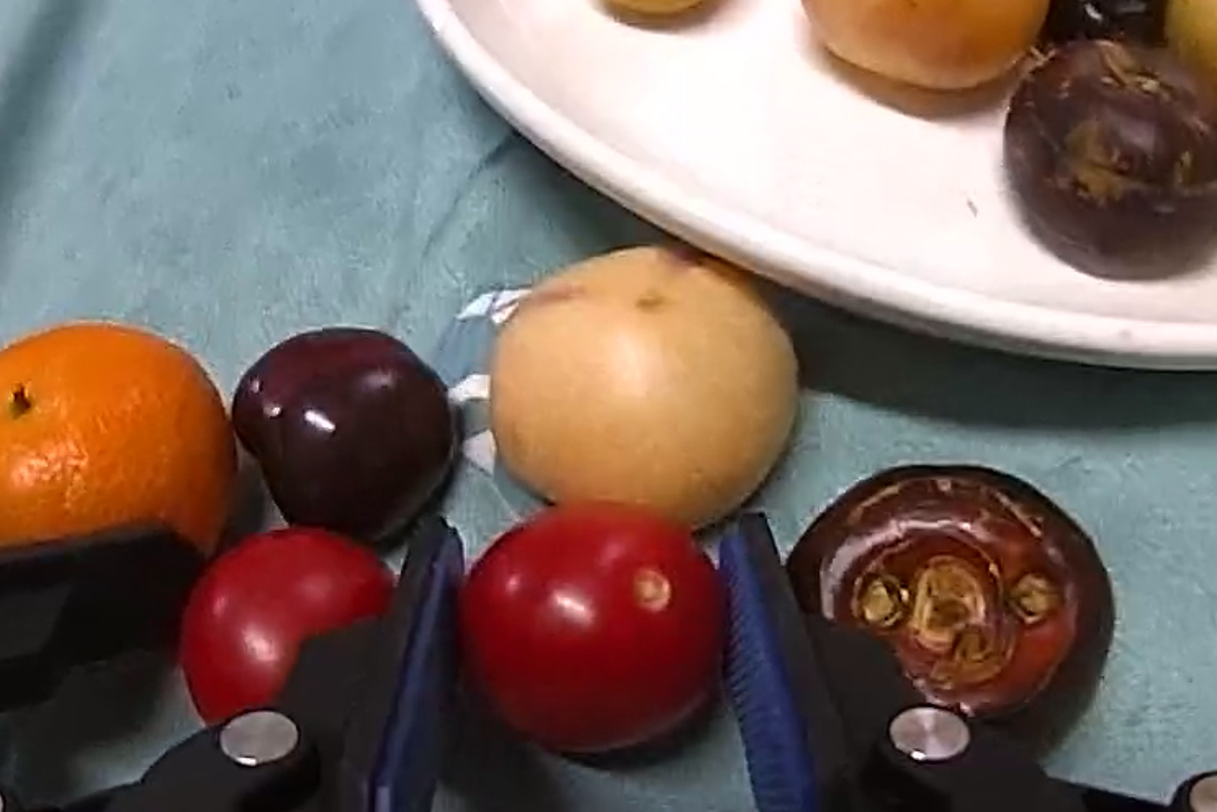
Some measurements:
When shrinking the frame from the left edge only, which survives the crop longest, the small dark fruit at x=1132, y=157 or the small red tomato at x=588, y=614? the small dark fruit
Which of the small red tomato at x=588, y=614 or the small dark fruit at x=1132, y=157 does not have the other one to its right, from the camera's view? the small dark fruit
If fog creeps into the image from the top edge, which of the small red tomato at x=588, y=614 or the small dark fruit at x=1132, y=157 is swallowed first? the small dark fruit
